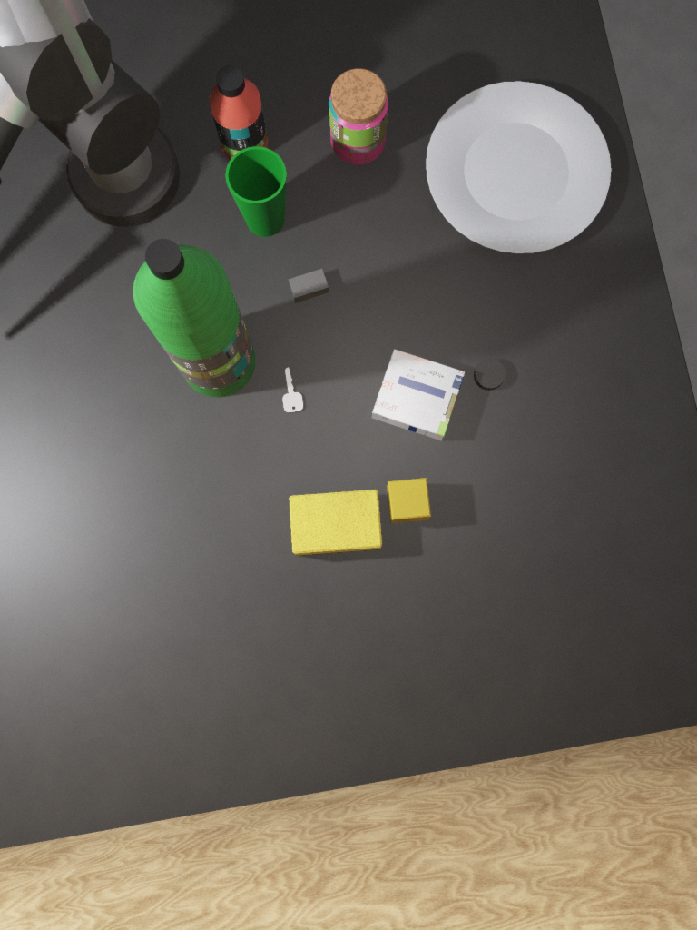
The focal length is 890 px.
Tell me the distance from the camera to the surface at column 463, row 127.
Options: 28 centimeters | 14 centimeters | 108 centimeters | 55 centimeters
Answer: 108 centimeters
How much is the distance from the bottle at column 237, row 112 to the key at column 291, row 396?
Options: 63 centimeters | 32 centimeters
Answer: 32 centimeters
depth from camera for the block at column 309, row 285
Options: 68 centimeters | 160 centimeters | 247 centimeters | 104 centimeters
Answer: 104 centimeters
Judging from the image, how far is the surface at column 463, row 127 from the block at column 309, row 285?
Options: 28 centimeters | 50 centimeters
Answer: 28 centimeters
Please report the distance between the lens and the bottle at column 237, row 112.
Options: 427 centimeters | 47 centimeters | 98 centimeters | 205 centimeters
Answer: 98 centimeters
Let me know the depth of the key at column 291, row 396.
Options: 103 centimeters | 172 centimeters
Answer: 103 centimeters
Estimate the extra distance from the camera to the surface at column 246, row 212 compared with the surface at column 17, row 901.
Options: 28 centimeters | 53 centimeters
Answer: 28 centimeters
